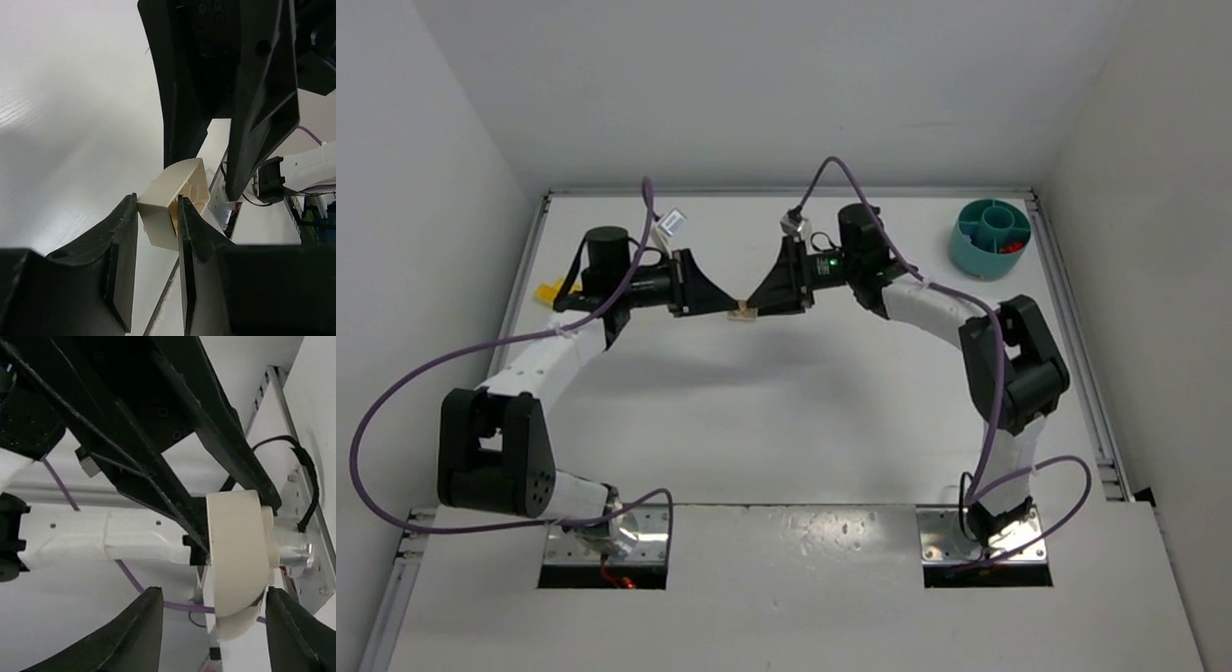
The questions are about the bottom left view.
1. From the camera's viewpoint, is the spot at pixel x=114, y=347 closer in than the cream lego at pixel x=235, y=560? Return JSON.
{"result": false}
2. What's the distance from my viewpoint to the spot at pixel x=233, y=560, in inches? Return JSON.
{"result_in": 5.3}
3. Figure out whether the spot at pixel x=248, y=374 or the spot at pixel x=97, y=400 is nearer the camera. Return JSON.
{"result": "spot at pixel x=97, y=400"}
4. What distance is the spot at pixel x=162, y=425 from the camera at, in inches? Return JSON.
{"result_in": 8.3}
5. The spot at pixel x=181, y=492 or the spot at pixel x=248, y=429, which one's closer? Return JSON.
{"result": "spot at pixel x=181, y=492"}
